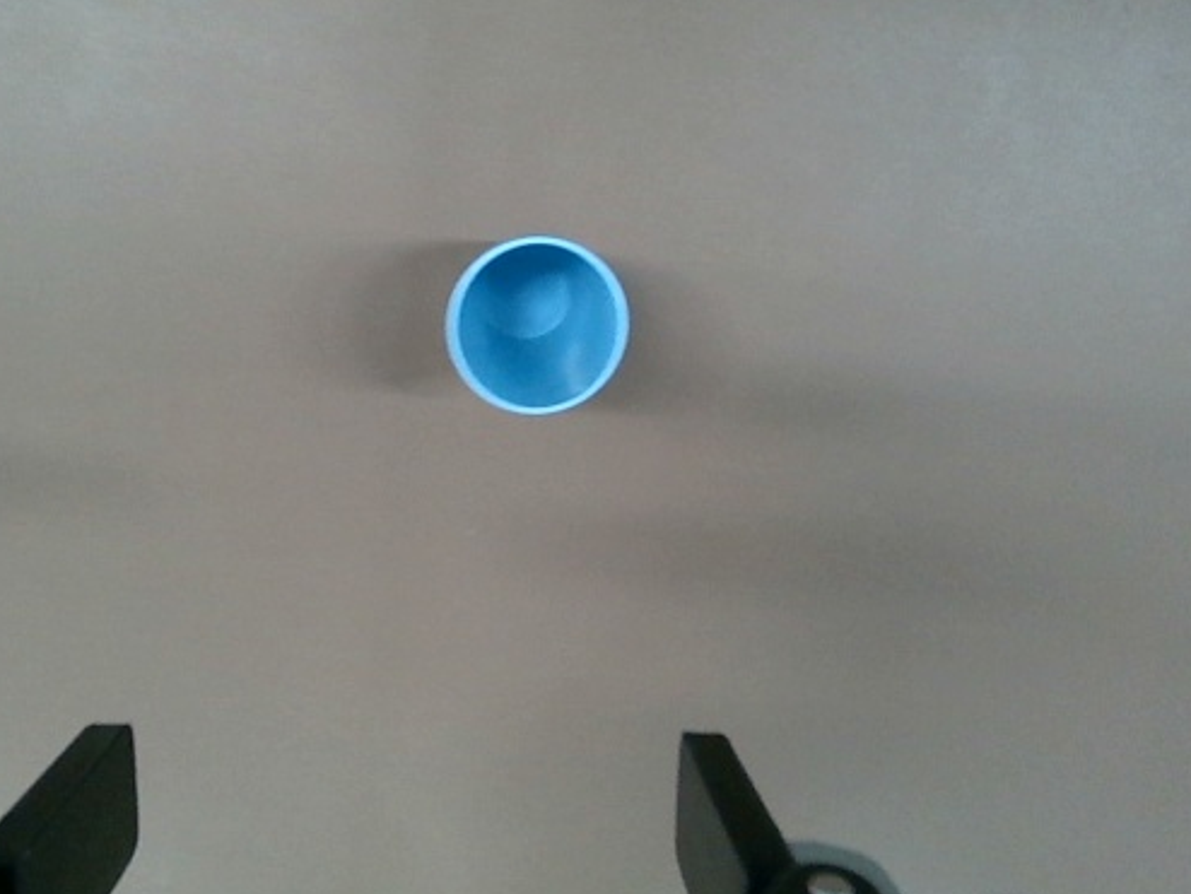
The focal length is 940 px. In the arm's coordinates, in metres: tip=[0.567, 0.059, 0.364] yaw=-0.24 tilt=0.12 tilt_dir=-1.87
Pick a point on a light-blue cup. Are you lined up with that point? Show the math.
Light-blue cup: at (536, 324)
Spot straight below the gripper: (454, 367)
Gap right in the image ≈ 0.046 m
Gap up in the image ≈ 0.024 m
Image right, in the arm's axes = (cos(yaw), sin(yaw)) = (cos(-0.24), sin(-0.24)) = (0.971, -0.238)
Image up, in the arm's axes = (-sin(yaw), cos(yaw)) = (0.238, 0.971)
Move = gap right × image right + gap up × image up = 0.046 × (0.971, -0.238) + 0.024 × (0.238, 0.971) = (0.050, 0.012) m
Target = tip + move = (0.567, 0.059) + (0.050, 0.012) = (0.617, 0.071) m
Distance to move = √(0.050² + 0.012²) = 0.051 m
Lined up (within 0.02 m)? 0.051 ≥ 0.02, so no
